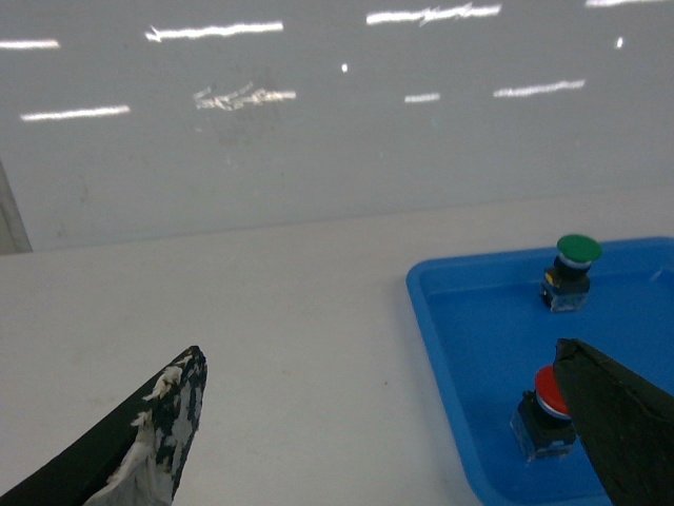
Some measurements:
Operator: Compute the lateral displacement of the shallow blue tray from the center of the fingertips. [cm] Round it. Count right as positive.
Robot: 13
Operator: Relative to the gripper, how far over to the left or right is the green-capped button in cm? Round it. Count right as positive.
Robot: 21
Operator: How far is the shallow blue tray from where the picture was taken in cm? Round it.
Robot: 42
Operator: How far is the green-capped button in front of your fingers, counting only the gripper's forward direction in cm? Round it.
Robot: 27
